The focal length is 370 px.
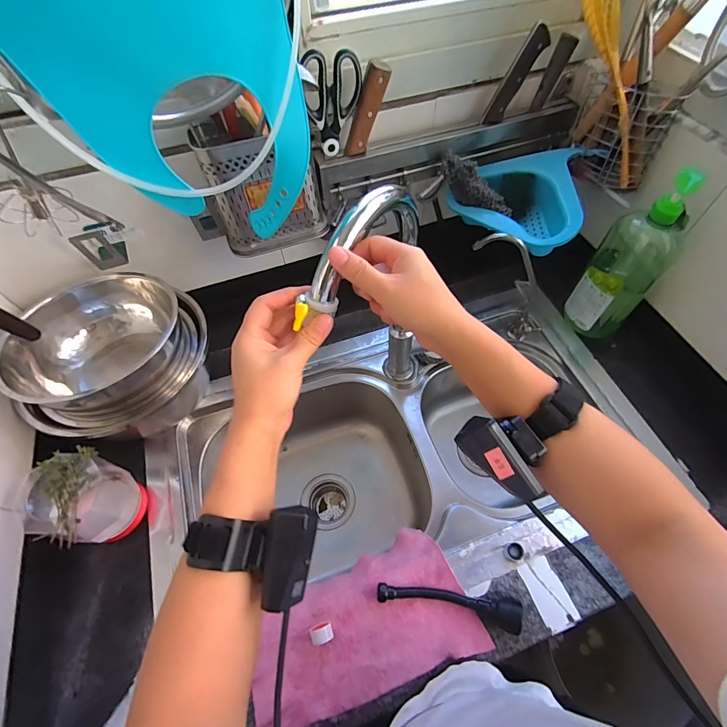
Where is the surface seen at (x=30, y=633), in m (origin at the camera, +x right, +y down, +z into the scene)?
(-0.412, 0.336, 0.463)

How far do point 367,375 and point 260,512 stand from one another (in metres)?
0.43

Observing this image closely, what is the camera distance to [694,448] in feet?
2.13

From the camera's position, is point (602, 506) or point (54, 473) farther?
point (54, 473)

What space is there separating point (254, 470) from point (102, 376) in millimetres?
490

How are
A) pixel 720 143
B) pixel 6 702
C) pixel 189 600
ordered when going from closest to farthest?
pixel 189 600
pixel 6 702
pixel 720 143

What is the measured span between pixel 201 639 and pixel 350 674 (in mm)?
304

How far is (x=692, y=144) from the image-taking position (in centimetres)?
55.5

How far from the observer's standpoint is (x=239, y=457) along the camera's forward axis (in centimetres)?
28.9

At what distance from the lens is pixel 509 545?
514 millimetres

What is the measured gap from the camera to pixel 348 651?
465mm

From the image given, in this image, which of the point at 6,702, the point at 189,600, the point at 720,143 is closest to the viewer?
the point at 189,600

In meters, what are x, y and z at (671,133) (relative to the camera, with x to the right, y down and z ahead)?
(0.486, -0.360, 0.580)

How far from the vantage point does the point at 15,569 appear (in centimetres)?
46.9

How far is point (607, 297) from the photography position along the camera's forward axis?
24.95 inches

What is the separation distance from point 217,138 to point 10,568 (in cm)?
61.7

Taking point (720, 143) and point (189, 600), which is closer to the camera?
point (189, 600)

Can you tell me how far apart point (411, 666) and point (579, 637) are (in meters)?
0.86

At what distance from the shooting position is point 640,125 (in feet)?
1.86

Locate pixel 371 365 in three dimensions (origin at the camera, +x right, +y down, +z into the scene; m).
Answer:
(0.018, 0.005, 0.709)

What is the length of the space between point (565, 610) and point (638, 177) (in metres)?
0.69

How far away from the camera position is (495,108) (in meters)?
0.63

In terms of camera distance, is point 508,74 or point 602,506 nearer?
point 602,506
